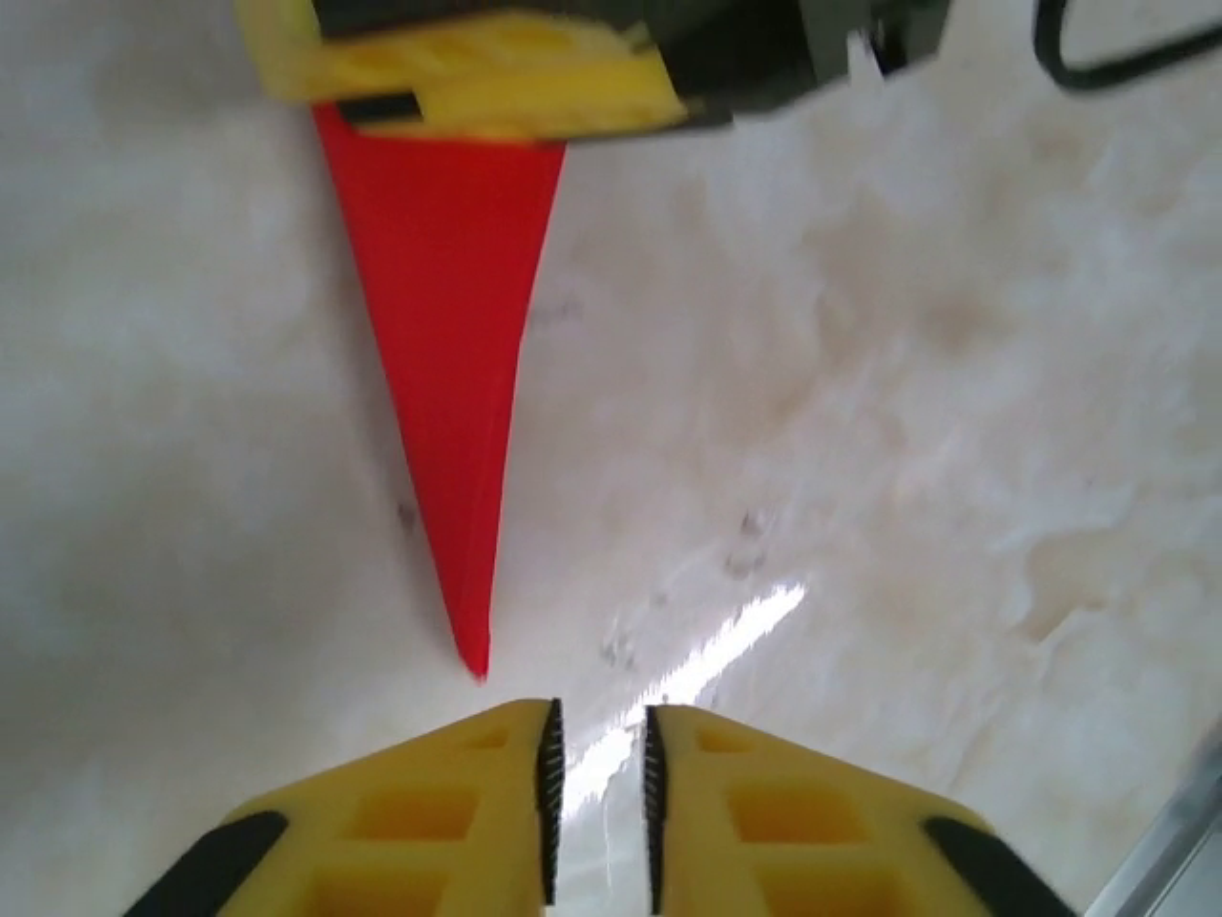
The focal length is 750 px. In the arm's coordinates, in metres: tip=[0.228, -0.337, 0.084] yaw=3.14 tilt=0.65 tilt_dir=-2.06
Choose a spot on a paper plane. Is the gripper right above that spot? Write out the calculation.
Paper plane: pixel (449, 325)
Where the gripper would land: (492, 658)
Gap right in the picture ≈ -0.011 m
Gap up in the picture ≈ 0.071 m
Picture right, in the arm's axes = (cos(yaw), sin(yaw)) = (cos(3.14), sin(3.14)) = (-1.000, 0.002)
Picture up, in the arm's axes = (-sin(yaw), cos(yaw)) = (-0.002, -1.000)
Move = gap right × picture right + gap up × picture up = -0.011 × (-1.000, 0.002) + 0.071 × (-0.002, -1.000) = (0.011, -0.071) m
Target = tip + move = (0.228, -0.337) + (0.011, -0.071) = (0.239, -0.408) m
Length of the move = √(0.011² + (-0.071)²) = 0.072 m
Lined up (within 0.02 m)? 0.072 ≥ 0.02, so no
